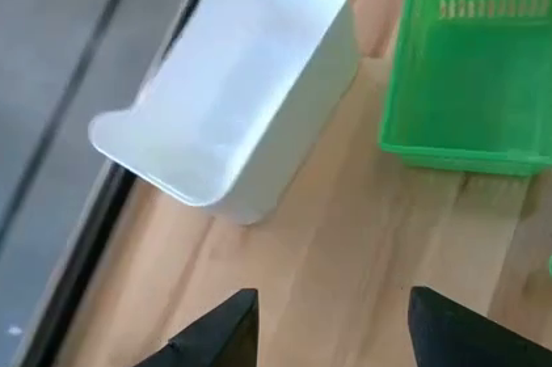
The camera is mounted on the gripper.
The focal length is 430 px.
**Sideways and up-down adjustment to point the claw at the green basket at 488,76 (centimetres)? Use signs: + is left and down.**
-13.1, -6.0

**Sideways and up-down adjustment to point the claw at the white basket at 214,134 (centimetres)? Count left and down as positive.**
9.0, -1.0

